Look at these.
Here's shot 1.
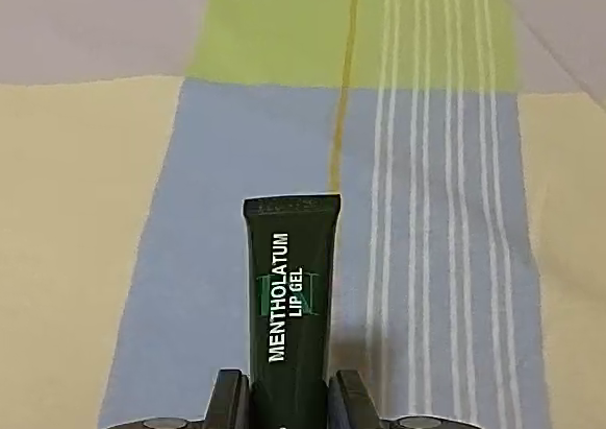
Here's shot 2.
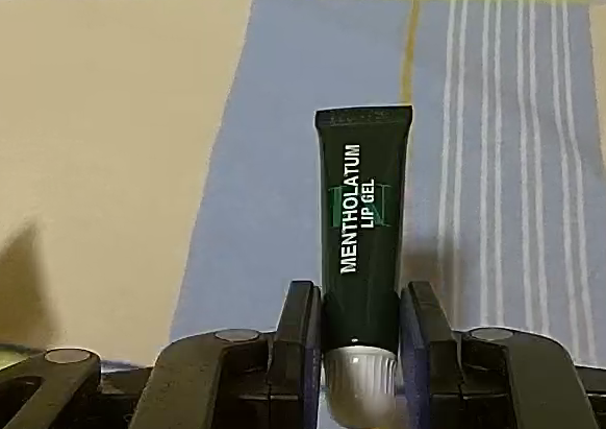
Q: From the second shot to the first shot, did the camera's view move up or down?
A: Up
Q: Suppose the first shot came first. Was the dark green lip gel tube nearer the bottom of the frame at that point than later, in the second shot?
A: Yes
